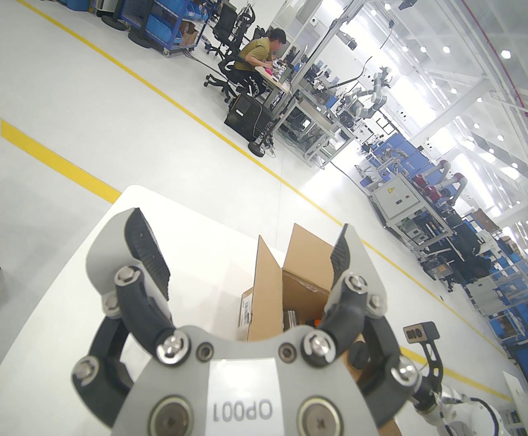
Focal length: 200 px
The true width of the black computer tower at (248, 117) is 48.9 centimeters.
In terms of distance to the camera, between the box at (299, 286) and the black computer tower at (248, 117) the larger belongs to the black computer tower.
